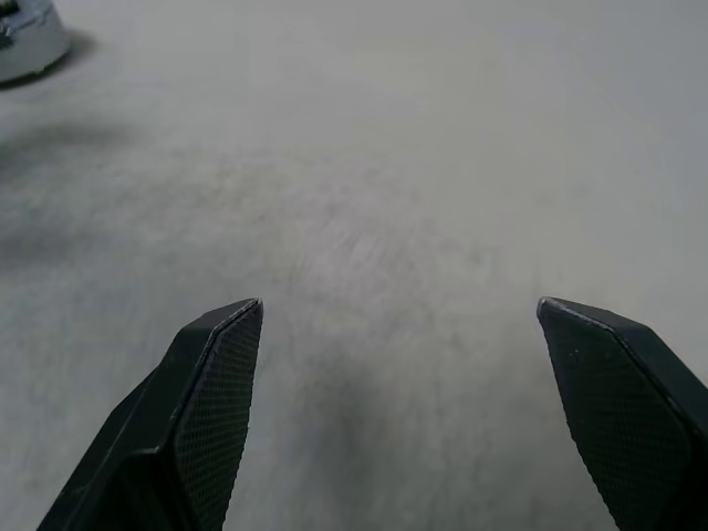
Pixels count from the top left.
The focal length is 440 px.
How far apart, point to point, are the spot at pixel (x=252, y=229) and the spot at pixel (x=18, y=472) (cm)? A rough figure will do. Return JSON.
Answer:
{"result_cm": 11}
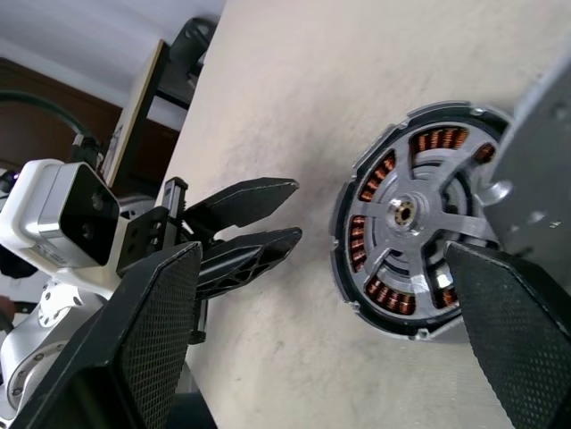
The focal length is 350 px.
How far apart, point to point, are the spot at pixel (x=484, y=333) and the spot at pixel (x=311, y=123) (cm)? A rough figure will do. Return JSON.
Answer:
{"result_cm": 22}
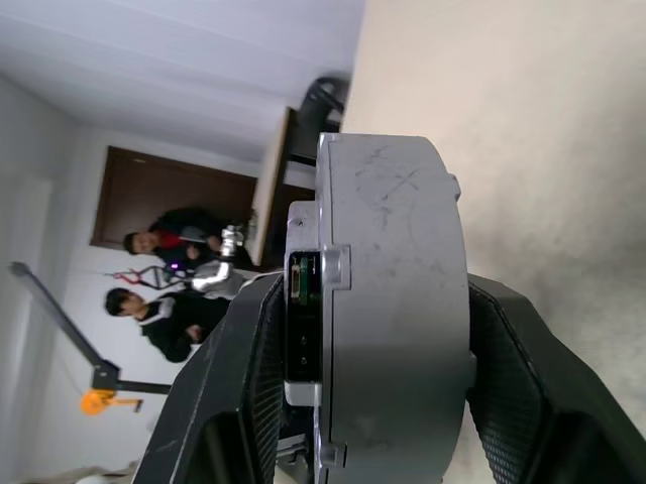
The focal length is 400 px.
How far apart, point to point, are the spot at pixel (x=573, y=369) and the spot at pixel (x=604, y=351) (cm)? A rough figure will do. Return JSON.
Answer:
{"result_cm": 10}
